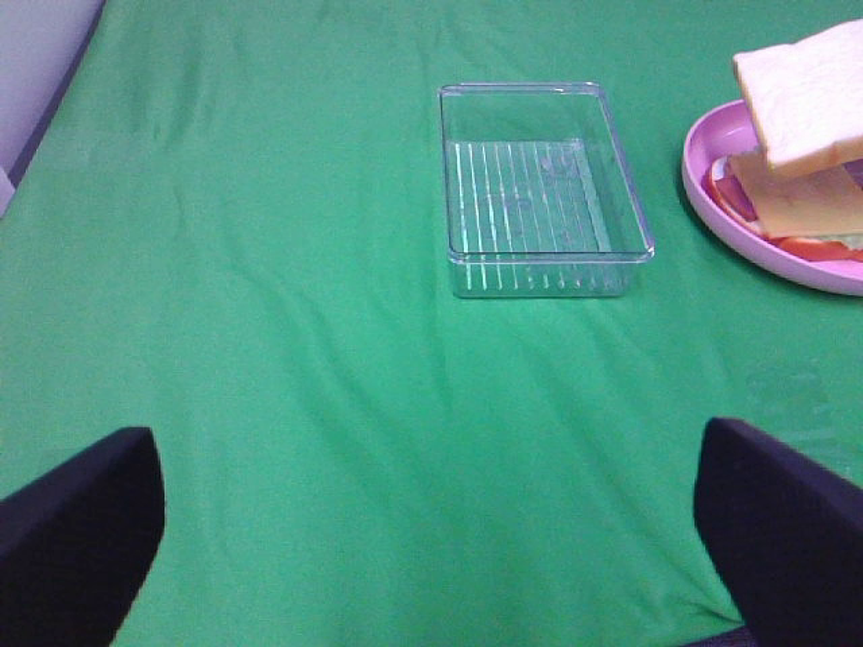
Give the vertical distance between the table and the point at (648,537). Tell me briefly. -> Measured up from the table, the point at (648,537) is at 0.0 inches.
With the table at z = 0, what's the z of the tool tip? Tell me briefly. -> The tool tip's height over the table is 9.5 inches.
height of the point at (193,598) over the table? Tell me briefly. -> The point at (193,598) is 0.0 inches above the table.
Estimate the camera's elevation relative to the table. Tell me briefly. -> The camera is 14.0 inches above the table.
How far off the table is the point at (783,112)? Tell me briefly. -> The point at (783,112) is 3.7 inches above the table.
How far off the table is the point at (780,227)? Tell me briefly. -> Relative to the table, the height of the point at (780,227) is 1.1 inches.
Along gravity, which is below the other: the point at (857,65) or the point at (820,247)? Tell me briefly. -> Of the point at (857,65) and the point at (820,247), the point at (820,247) is lower.
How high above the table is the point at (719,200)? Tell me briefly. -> Relative to the table, the height of the point at (719,200) is 0.9 inches.
